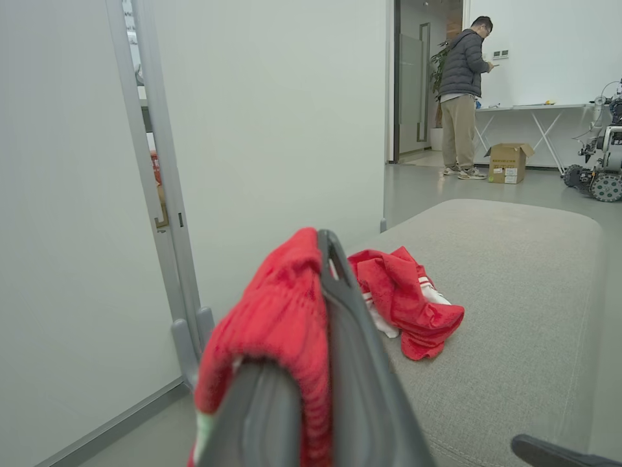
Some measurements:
What is the depth value of point [156, 286]?
=> Looks like 73.9 cm.
Can you tell how far point [599, 403] is from the camera?
=> I'd say 74.9 cm.
how far between point [377, 59] and point [586, 133]
=> They're about 250.6 cm apart.
Which is the far one, point [24, 56] or point [377, 59]?
=> That would be point [377, 59].
please estimate depth for point [347, 309]
=> Depth: 7.6 cm.
